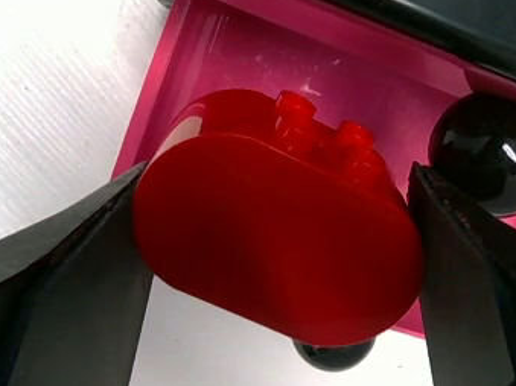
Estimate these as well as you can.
So which is further, the red brick seen at (282, 246) or the pulled-out pink drawer seen at (191, 49)?
=> The pulled-out pink drawer
What's the distance from my viewpoint to the dark shiny round knob seen at (495, 151) (cm)?
=> 13.6 cm
How wide does the hand have to open to take the red brick seen at (282, 246) (cm)?
=> 5.8 cm
